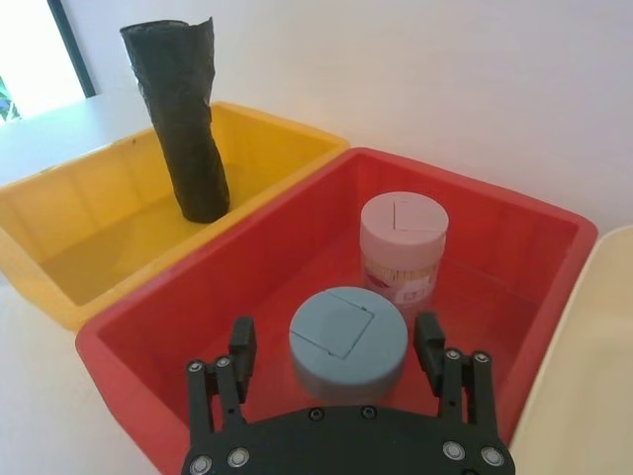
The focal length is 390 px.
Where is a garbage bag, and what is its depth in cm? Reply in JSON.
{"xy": [170, 51], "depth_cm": 25.8}
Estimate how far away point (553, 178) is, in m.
0.311
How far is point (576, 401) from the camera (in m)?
0.214
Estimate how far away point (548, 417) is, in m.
0.209
